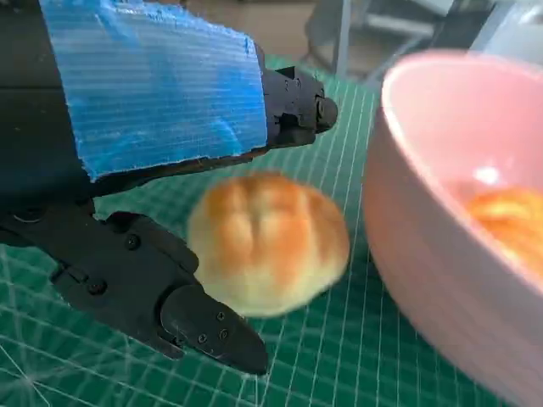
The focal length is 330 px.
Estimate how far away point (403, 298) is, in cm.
12.7
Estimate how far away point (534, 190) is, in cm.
21.7
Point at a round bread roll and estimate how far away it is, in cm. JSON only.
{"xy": [267, 242], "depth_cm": 13.5}
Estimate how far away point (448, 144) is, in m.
0.216
